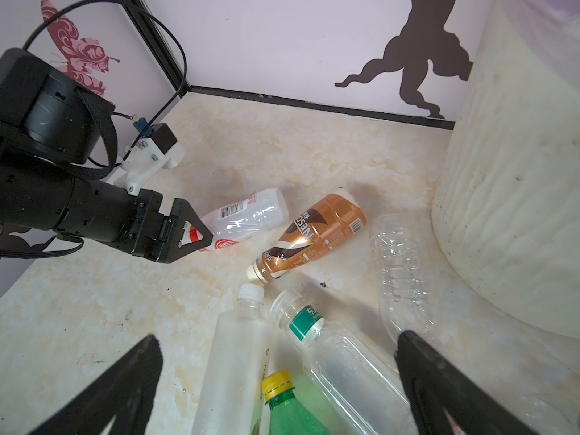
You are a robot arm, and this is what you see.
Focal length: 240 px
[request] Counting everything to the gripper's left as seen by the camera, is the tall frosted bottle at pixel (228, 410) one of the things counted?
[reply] yes
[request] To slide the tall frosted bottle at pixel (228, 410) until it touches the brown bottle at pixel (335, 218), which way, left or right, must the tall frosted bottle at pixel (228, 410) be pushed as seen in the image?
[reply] right
